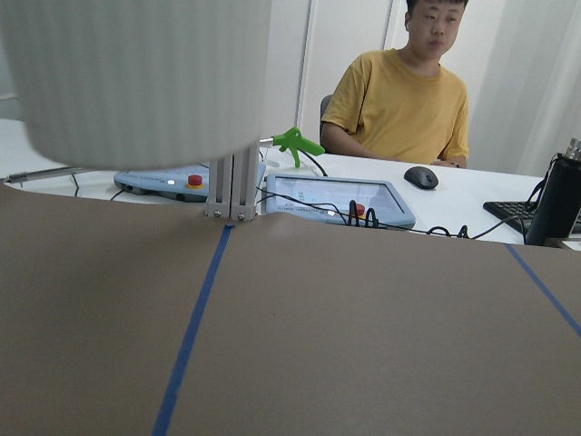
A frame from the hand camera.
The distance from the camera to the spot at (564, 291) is 0.515 metres.
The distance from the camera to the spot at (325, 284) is 0.472 metres.
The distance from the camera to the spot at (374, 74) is 1.475 metres.
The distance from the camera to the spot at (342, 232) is 0.595 metres.
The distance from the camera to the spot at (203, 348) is 0.365 metres.
